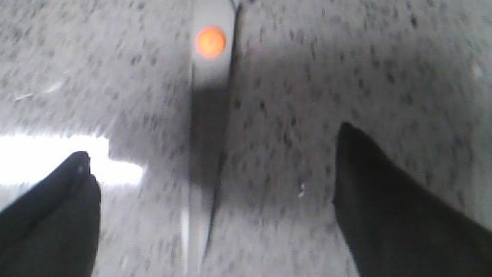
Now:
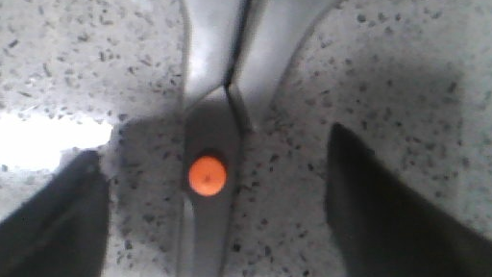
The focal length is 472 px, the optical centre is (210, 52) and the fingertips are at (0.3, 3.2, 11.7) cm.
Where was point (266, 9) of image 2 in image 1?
out of view
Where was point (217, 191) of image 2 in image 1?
[219, 52]
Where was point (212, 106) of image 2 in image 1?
out of view
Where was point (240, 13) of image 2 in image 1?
out of view
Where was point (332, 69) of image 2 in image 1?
out of view
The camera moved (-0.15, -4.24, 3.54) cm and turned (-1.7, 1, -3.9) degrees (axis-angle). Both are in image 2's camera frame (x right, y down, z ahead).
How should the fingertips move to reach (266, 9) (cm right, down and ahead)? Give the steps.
Match in image 1: out of view, so can't triangulate
Estimated depth ≈ 12.6 cm
Right of the camera = (x − centre x) × depth / focal length = (266 − 210) × 12.6 / 472 = 1.5 cm
Down from the camera = (y − centre y) × depth / focal length = (9 − 52) × 12.6 / 472 = -1.1 cm
From the fingertips = (right, down, depth) − fingertips = (1.5, -1.1, 12.6) − (0.3, 3.2, 11.7) = (1.2, -4.3, 0.9) cm
Between the fingers? no
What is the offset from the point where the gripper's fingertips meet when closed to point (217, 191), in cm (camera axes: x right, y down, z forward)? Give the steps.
Match in image 1: (219, 52)
Lens distortion: small
Without the rotation = (219, 52) rotated by (1.7, -1, 3.9) degrees = (211, 38)
Shift in y = 38 − 191 = -153 px
Pixels from centre = 38 − 52 = -14 px
Depth = (focal length × move down − pixels from centre × move ahead) / shift = (472 × (-4.24) − (-14) × 3.54) / (-153) = (-2001.28 − (-49.56)) / (-153) = -1951.72 / (-153) = 12.8 cm
Right of the camera = (x − centre x) × depth / focal length = (217 − 210) × 12.8 / 472 = 0.2 cm
Down from the camera = (y − centre y) × depth / focal length = (191 − 52) × 12.8 / 472 = 3.8 cm
From the fingertips = (right, down, depth) − fingertips = (0.2, 3.8, 12.8) − (0.3, 3.2, 11.7) = (-0.1, 0.6, 1.1) cm
Between the fingers? maybe
